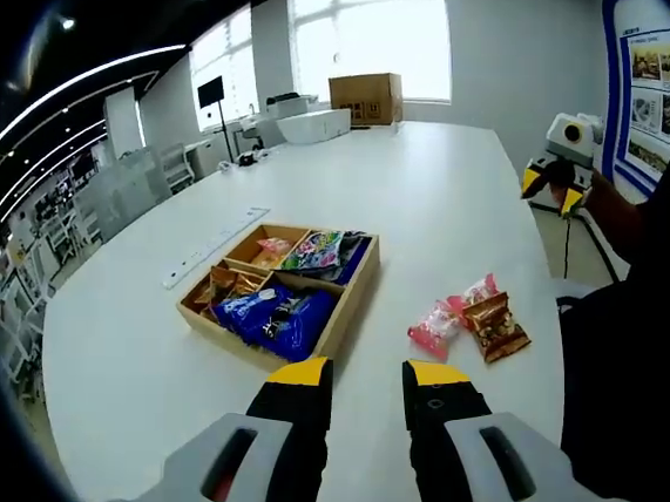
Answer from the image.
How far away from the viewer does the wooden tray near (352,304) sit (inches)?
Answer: 10.3 in from the camera.
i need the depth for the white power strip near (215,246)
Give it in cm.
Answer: The white power strip near (215,246) sits about 45.1 cm away.
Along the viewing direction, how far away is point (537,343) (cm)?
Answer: 19.1 cm.
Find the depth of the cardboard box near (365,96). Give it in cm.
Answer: 146.4 cm or so.
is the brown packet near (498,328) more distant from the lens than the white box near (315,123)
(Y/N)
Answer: N.
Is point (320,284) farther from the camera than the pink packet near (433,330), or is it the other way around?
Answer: Looks like point (320,284).
